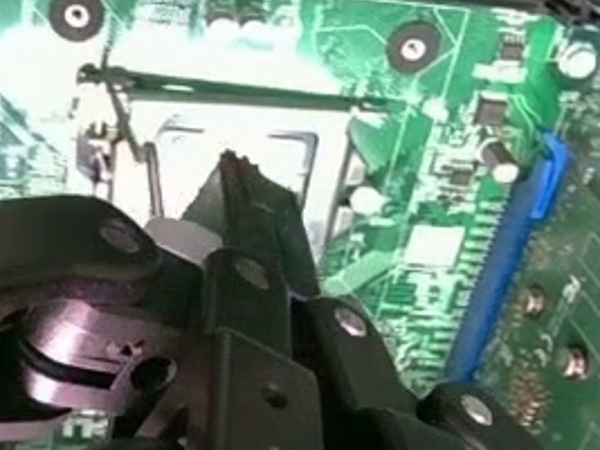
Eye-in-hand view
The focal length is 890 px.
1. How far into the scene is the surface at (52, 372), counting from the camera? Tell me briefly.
Estimated at 11.0 cm.
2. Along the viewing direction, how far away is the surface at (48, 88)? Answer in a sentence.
The depth is 19.8 cm.
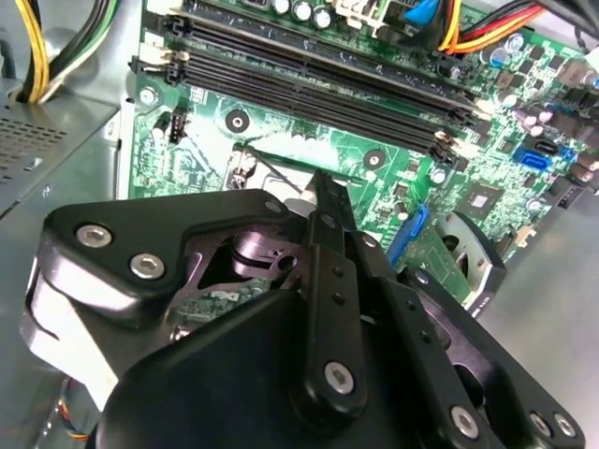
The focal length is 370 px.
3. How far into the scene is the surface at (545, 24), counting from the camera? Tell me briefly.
Estimated at 17.1 cm.
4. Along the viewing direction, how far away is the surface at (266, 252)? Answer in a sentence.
The depth is 11.5 cm.
